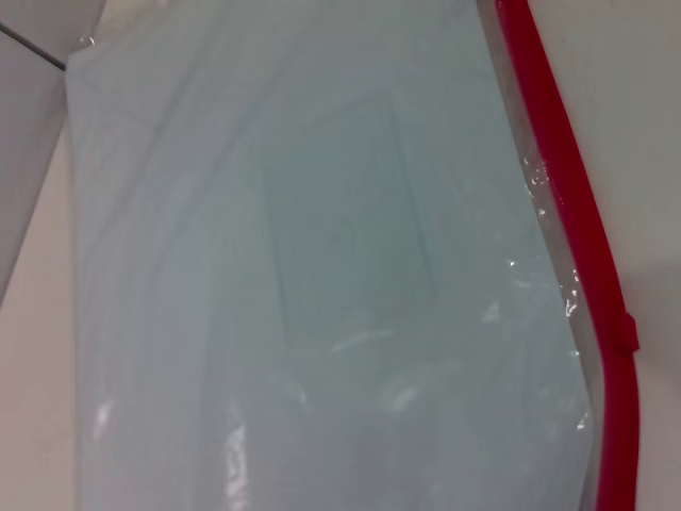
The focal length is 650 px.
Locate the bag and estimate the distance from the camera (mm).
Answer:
(320, 267), 268 mm

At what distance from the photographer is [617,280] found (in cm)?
21.3

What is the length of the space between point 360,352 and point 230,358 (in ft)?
0.201

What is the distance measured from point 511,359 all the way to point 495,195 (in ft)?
0.200

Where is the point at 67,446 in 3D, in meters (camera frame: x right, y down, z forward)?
(-0.124, 0.088, 0.306)

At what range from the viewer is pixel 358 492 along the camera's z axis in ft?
0.766

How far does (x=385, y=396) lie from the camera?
0.239 meters

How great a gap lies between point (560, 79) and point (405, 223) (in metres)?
0.077

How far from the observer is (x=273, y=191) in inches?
11.43

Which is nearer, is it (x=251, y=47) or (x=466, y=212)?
(x=466, y=212)

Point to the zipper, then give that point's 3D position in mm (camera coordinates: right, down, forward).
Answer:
[580,212], at (85, -16, 225)

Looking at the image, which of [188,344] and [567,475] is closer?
[567,475]

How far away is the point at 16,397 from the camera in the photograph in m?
0.331

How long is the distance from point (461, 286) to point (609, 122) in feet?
0.252

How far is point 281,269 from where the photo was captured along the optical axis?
0.277m

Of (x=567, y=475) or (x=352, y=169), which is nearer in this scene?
(x=567, y=475)

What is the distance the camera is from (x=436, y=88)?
0.265 meters

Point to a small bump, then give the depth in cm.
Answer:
[631, 335], 20.6 cm

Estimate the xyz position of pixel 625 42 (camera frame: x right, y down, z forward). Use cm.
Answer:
(10.4, -7.8, 23.5)

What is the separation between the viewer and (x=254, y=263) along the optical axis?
0.933ft
